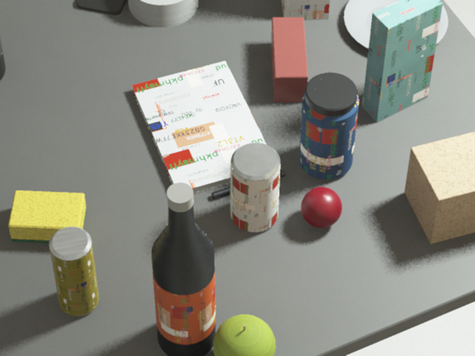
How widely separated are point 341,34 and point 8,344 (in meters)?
0.73

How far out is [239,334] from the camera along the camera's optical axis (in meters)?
1.74

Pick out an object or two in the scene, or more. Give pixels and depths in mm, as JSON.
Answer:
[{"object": "book", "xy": [197, 124], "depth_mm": 2040}, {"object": "can", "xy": [74, 271], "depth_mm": 1762}]

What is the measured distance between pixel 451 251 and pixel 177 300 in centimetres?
42.7

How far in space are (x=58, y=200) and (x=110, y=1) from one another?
1.393ft

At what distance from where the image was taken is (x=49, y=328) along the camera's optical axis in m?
1.83

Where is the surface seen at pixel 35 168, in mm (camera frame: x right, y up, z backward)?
(-288, 13, -2004)

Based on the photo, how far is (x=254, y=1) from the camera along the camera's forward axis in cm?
222.2

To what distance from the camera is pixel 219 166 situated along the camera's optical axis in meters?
1.99

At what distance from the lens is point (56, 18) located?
7.207 feet

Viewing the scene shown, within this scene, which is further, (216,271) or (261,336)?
(216,271)

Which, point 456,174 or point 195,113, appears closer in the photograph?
point 456,174

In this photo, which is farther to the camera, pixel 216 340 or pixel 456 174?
pixel 456 174

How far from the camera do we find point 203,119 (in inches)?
80.52

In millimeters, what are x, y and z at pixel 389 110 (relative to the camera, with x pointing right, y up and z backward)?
(223, 99, -2057)

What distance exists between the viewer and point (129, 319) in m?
1.84

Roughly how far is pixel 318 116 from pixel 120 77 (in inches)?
14.58

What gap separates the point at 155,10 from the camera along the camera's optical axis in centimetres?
215.7
